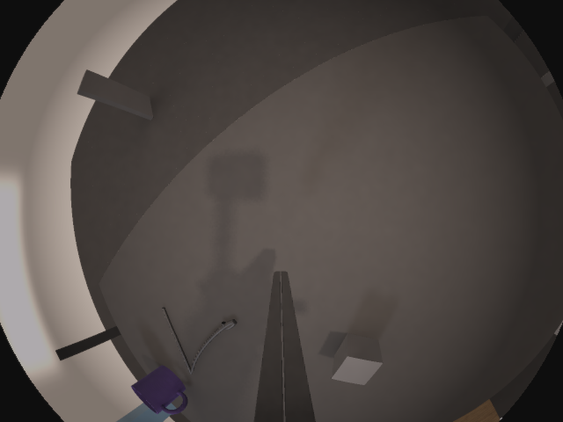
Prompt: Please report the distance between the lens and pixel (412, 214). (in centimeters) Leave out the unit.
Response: 12.7

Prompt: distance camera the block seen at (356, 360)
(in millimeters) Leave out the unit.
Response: 108

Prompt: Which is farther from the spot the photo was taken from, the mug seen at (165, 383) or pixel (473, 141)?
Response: mug seen at (165, 383)

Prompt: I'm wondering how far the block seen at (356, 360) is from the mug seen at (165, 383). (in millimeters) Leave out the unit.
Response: 362

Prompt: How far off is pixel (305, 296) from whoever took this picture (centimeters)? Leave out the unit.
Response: 15.4

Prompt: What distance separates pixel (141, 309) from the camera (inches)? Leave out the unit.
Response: 9.6

